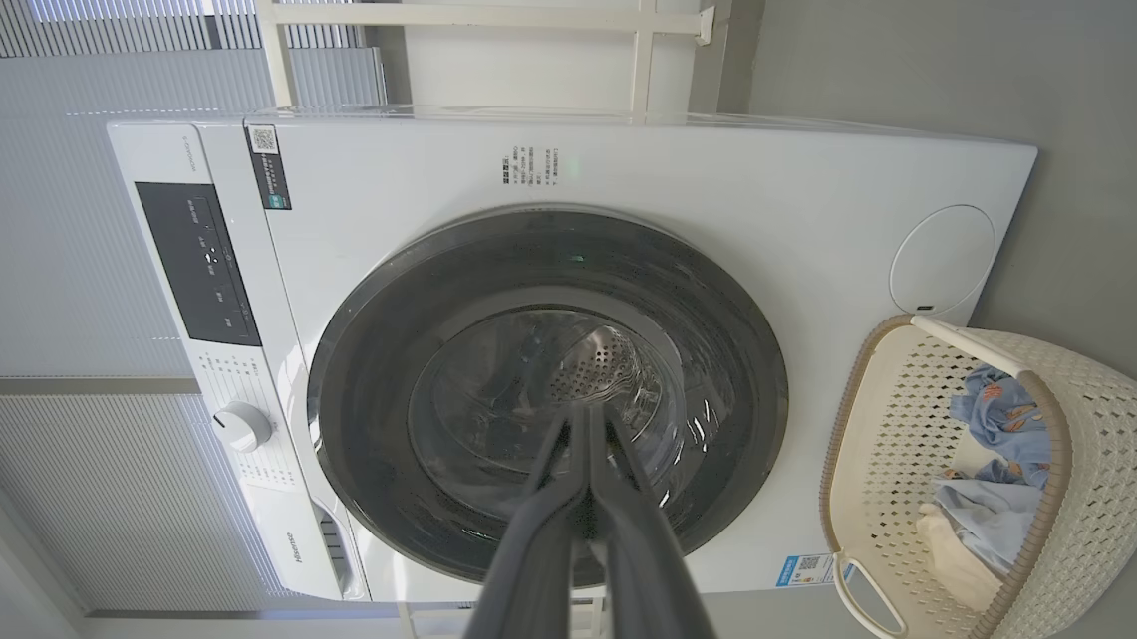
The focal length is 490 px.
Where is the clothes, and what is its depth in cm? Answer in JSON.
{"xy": [993, 516], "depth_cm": 40.6}
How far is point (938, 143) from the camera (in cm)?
41.3
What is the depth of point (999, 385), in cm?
40.1
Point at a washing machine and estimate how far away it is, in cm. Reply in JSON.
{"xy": [732, 187], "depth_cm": 41.6}
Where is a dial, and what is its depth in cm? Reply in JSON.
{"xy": [240, 427], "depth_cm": 49.9}
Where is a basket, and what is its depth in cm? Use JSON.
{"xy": [1101, 427], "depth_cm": 30.5}
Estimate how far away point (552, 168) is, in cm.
40.2
